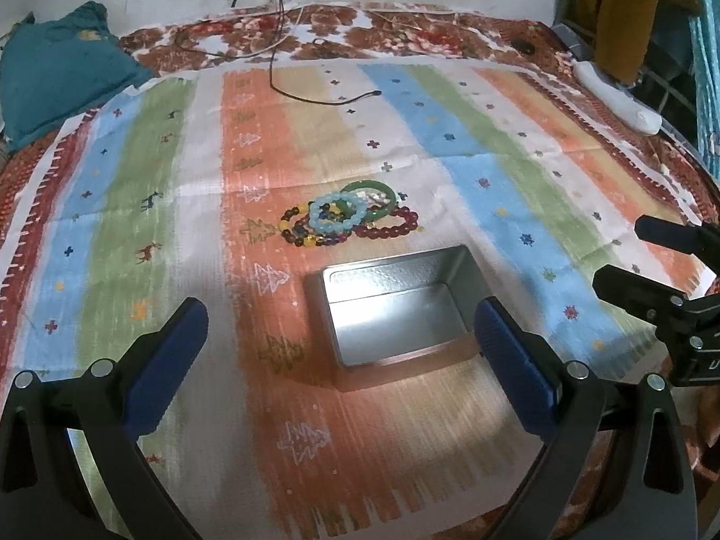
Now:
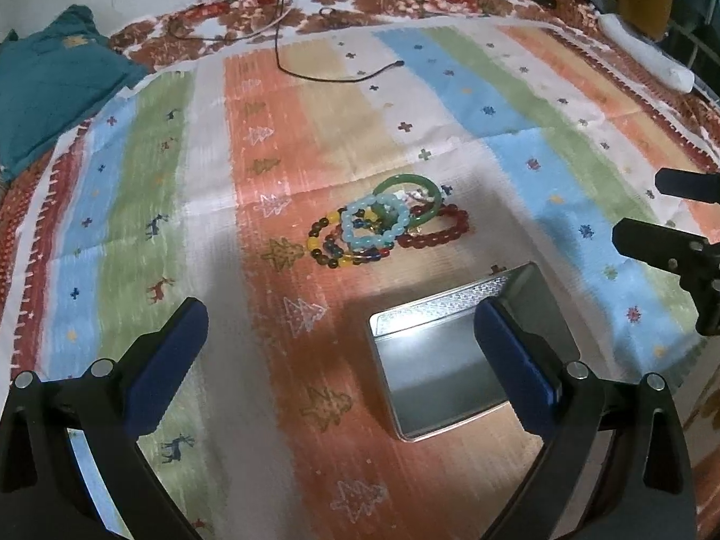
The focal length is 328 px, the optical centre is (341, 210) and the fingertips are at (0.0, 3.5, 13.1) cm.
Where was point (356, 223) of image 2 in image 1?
[321, 214]
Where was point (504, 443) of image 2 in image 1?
[439, 402]
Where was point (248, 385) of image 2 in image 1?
[216, 330]
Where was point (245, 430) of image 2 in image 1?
[208, 370]
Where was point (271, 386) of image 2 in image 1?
[235, 330]
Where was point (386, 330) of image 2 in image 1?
[339, 296]
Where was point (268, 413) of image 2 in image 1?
[230, 352]
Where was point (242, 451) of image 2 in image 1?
[203, 386]
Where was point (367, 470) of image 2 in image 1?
[313, 415]
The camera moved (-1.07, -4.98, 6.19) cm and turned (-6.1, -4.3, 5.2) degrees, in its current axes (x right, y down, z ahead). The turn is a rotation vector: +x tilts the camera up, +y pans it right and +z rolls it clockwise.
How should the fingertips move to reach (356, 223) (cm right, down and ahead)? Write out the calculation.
In image 1: (321, 214)
Lens distortion: small
With the camera's turn undone = (321, 214) rotated by (6.1, 4.3, -5.2) degrees = (344, 180)
Disparity in y = 180 - 223 = -43 px
Pixels from centre = 180 - 210 = -30 px
Depth = (focal length × move down - pixels from centre × move ahead) / disparity = (328 × (-4.98) - (-30) × 6.19) / (-43) = (-1633.44 - (-185.7)) / (-43) = -1447.74 / (-43) = 33.7 cm
Right of the camera = (x - centre x) × depth / focal length = (356 - 341) × 33.7 / 328 = 1.5 cm
Down from the camera = (y - centre y) × depth / focal length = (223 - 210) × 33.7 / 328 = 1.3 cm
Offset = (right, down, depth) - fingertips = (1.5, 1.3, 33.7) - (0.0, 3.5, 13.1) = (1.5, -2.2, 20.6) cm
Between the fingers? no
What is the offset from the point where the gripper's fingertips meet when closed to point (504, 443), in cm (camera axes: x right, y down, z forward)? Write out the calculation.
In image 1: (439, 402)
Lens distortion: too large to triangulate
Depth by eye ≈ 18.4 cm
Right of the camera ≈ 12.8 cm
Down from the camera ≈ 18.3 cm
Offset = (right, down, depth) - fingertips = (12.8, 18.3, 18.4) - (0.0, 3.5, 13.1) = (12.8, 14.8, 5.3) cm
Between the fingers? no
